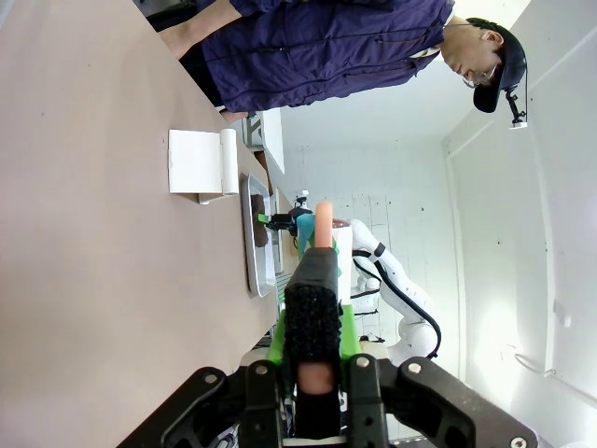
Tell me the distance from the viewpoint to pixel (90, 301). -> approx. 0.282 metres
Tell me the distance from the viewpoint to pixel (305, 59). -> approx. 0.707 metres
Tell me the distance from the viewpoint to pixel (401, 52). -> approx. 0.738 metres
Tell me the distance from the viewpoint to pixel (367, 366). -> approx. 0.098 metres
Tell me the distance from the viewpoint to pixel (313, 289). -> approx. 0.106 metres
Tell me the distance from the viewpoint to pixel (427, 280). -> approx. 3.539 metres
